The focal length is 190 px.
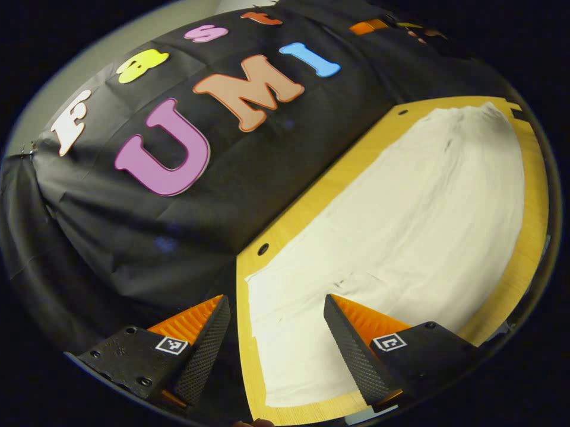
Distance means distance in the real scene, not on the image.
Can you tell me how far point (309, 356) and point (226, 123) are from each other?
0.672m

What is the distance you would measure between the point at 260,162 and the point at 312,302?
0.484 m

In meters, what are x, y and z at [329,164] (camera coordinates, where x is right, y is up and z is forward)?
(0.168, 0.210, 0.683)

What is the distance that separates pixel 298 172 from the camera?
0.651 metres

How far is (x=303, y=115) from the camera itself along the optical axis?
0.585 m

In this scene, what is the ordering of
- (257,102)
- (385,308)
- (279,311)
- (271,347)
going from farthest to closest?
(257,102)
(279,311)
(271,347)
(385,308)

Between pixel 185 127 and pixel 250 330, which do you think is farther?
pixel 185 127

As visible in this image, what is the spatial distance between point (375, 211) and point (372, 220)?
0.028 metres

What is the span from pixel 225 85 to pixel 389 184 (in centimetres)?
60.3

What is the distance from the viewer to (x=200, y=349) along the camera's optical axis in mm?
65

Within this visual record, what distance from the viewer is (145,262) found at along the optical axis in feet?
1.626

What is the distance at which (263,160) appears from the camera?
591 mm

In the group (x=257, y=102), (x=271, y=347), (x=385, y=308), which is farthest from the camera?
(x=257, y=102)

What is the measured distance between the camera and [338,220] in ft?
1.504

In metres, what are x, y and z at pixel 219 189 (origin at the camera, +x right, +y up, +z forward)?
(-0.205, 0.087, 0.572)

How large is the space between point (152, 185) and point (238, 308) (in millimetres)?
487

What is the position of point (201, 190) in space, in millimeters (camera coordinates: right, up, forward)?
(-260, 85, 550)

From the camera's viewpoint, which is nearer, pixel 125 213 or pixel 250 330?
pixel 250 330

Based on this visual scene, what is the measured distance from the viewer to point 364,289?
0.817ft

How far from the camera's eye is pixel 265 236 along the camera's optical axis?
667mm

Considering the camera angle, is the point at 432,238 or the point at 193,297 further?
the point at 193,297

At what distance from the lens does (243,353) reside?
0.286 meters

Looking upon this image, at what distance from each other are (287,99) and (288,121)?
0.322 feet
